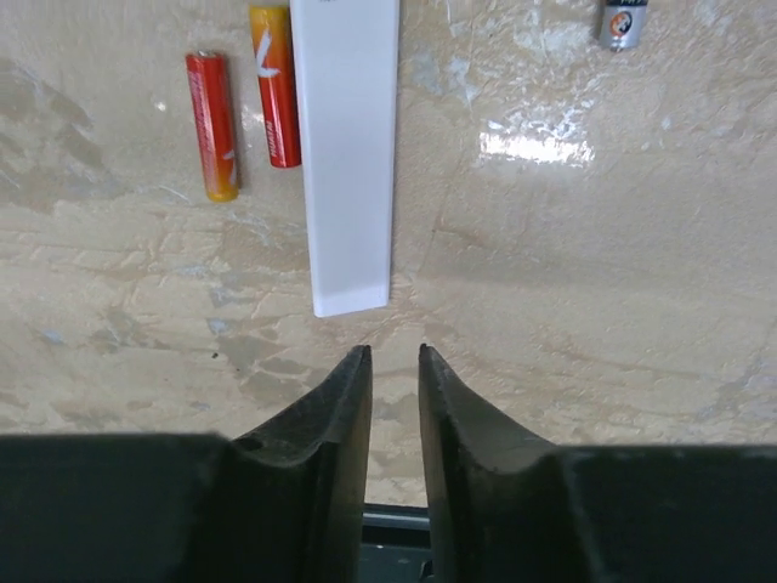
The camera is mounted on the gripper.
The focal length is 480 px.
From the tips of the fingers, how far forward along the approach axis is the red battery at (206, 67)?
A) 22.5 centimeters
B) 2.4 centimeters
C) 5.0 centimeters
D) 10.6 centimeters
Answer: C) 5.0 centimeters
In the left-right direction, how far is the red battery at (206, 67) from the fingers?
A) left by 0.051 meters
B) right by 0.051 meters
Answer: A) left by 0.051 meters
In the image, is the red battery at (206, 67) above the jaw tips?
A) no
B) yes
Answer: B) yes
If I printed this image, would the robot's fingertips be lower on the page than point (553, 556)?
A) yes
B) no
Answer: B) no
